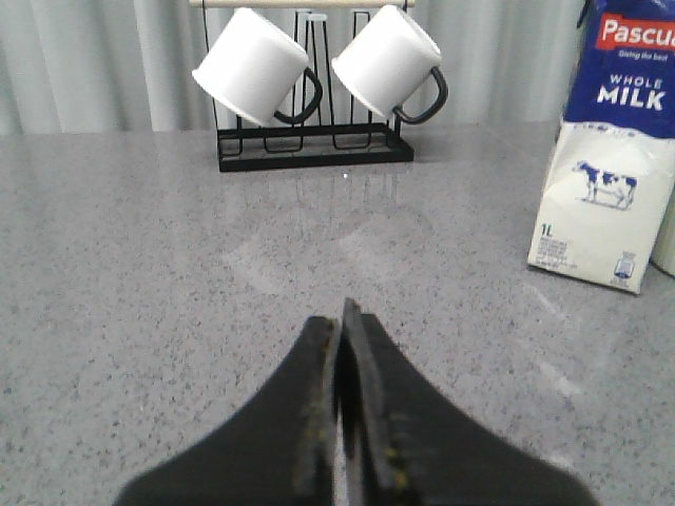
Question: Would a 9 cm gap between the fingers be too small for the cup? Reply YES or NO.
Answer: YES.

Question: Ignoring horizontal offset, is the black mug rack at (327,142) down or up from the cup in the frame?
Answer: Down.

